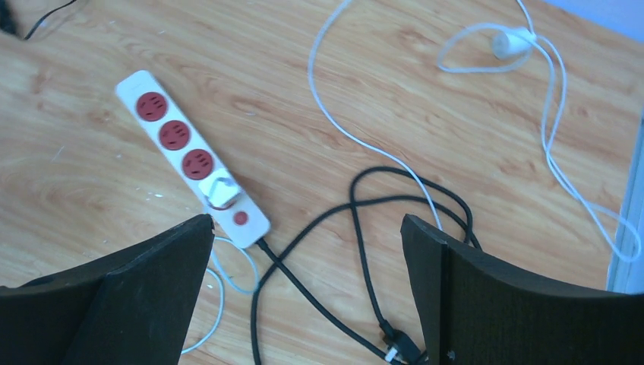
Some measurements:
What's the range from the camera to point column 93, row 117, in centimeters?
Maybe 40.5 centimeters.
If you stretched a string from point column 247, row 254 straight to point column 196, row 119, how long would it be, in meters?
About 0.183 meters.
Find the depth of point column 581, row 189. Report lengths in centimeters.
Approximately 45.3 centimeters.
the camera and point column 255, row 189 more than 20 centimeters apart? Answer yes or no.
Yes
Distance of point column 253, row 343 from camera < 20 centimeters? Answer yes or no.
No
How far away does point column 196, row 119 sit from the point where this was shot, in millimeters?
The camera is 417 millimeters from point column 196, row 119.
